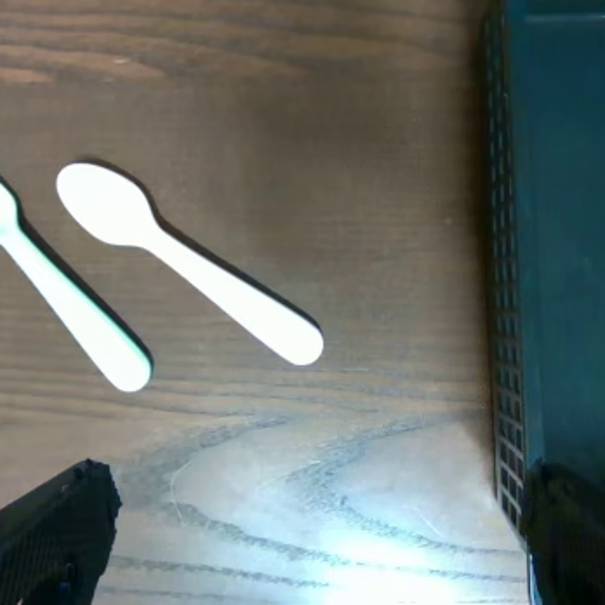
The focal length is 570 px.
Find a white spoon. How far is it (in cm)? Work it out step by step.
Location: (106, 204)
Endpoints: (62, 169), (308, 362)
Apparent span = sqrt((308 - 62)**2 + (362 - 169)**2) = 313 px
Actual span ~ 16.4 cm
Distance = focal length * actual span / apparent span = 570 * 16.4 / 313 = 29.9 cm
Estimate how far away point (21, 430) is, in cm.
29.4
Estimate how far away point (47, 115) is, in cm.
30.0
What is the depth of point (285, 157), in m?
0.298
